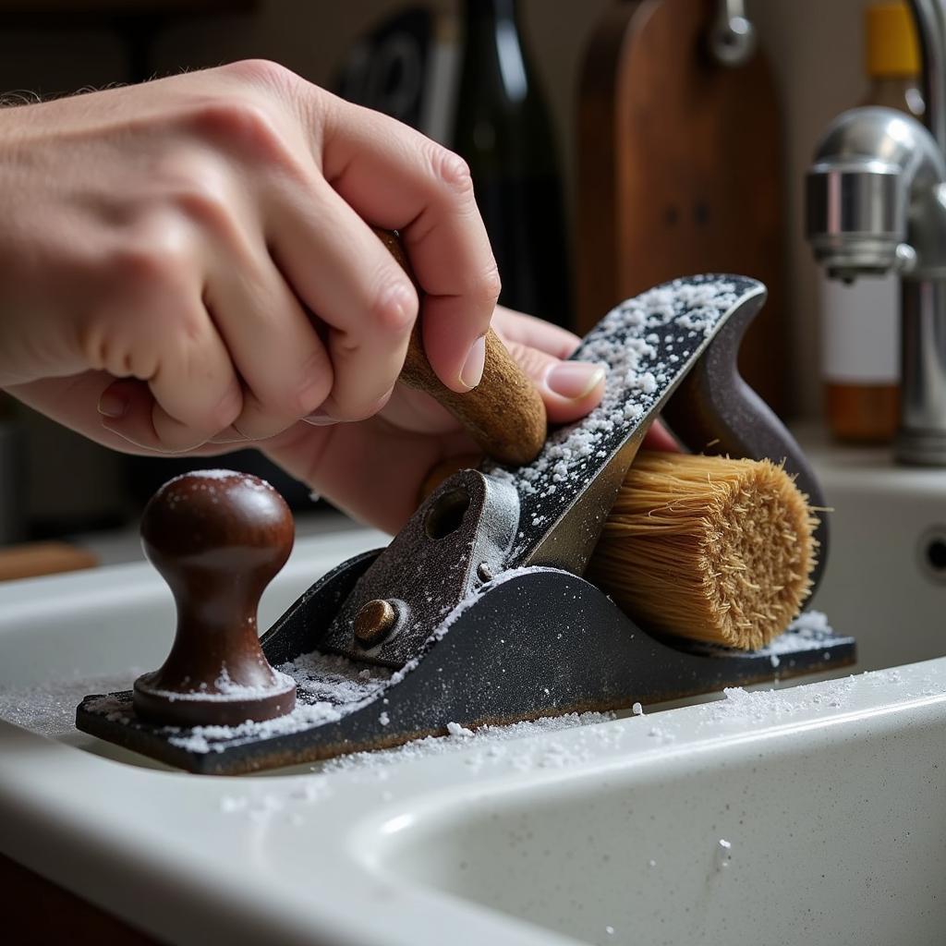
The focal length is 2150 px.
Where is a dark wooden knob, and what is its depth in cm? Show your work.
Position in the image: (215, 599)
Edges: (212, 723), (220, 470)
Size in pixels = √((220 − 212)² + (723 − 470)²) = 253 px
True size ≈ 7.0 cm
Depth = focal length × true size / size in pixels = 2150 × 7.0 / 253 = 59.5 cm
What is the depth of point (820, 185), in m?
0.867
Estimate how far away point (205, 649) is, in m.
0.599
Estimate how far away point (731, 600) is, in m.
0.681
